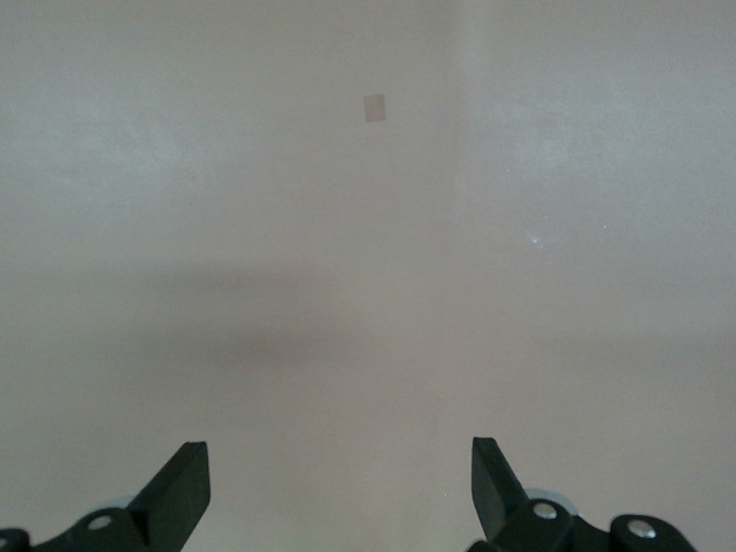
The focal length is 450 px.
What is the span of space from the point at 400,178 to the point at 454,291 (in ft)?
0.500

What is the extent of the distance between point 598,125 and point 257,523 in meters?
0.684

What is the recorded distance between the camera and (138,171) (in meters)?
0.545

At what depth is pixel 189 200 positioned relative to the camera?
54.9 centimetres

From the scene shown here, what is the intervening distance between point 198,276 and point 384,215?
0.817 feet

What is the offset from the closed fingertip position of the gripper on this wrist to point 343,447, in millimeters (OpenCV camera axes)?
(-28, 163, 436)

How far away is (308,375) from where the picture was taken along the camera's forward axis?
1.915 feet

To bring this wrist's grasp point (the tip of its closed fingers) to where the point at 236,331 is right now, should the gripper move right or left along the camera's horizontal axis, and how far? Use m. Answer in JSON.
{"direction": "left", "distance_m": 0.165}

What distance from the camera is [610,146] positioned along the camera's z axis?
51.2cm

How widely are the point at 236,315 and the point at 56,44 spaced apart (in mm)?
382

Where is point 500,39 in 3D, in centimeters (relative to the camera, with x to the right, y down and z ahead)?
(14.5, -27.1, 49.7)

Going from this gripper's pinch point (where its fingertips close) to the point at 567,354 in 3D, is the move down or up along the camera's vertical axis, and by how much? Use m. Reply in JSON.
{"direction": "down", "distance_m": 0.031}

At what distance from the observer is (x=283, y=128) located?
52.7 centimetres

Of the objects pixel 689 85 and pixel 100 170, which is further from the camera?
pixel 100 170

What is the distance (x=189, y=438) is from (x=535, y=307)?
1.618 feet

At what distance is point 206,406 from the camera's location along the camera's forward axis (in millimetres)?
599

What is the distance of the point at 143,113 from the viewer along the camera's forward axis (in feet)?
1.744

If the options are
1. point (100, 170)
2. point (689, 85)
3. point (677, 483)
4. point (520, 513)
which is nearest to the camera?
point (520, 513)

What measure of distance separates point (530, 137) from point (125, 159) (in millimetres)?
487

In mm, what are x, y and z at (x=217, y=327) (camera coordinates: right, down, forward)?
(-199, 60, 578)

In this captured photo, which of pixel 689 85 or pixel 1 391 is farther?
pixel 1 391

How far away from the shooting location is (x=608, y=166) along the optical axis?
0.516 metres

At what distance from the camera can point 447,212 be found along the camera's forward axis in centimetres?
53.5

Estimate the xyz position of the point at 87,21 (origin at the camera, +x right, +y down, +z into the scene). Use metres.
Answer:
(-0.330, -0.303, 0.515)

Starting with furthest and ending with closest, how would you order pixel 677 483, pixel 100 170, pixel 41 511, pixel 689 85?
1. pixel 41 511
2. pixel 677 483
3. pixel 100 170
4. pixel 689 85

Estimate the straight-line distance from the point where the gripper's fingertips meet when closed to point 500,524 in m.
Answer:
0.064

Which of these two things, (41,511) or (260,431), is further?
(41,511)
